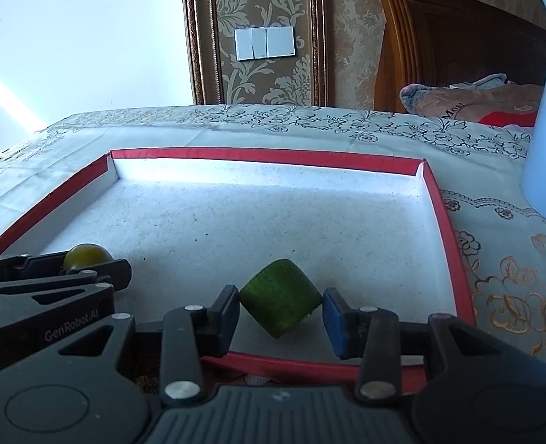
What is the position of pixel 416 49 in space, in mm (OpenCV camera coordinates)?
(477, -573, 930)

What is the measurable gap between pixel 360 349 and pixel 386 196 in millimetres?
198

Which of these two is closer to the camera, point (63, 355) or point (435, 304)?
point (63, 355)

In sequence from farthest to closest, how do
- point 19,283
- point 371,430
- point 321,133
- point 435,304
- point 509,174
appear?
point 321,133 > point 509,174 > point 435,304 > point 19,283 > point 371,430

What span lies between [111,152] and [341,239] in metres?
0.252

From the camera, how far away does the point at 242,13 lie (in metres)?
0.761

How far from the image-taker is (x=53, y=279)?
125 millimetres

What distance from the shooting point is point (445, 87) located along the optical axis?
1035mm

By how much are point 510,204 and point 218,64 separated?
775 millimetres

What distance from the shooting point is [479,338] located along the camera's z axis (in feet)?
0.224

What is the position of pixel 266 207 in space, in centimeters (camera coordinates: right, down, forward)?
(-0.5, -1.2, 26.9)

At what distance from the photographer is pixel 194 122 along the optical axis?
501 millimetres

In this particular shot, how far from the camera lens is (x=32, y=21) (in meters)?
0.590

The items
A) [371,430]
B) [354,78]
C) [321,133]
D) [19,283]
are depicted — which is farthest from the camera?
[354,78]

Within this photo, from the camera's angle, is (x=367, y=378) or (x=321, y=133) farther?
(x=321, y=133)

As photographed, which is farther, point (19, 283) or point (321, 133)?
point (321, 133)

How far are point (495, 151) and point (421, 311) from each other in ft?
1.031

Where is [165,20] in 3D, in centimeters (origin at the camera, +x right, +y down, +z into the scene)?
(-28.6, -52.4, 72.8)

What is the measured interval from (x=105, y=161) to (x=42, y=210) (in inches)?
3.64

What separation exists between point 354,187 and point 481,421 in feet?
0.809

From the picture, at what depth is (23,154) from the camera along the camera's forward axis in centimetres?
48.4

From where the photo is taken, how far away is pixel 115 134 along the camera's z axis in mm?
486

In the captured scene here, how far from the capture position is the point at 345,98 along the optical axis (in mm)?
1065
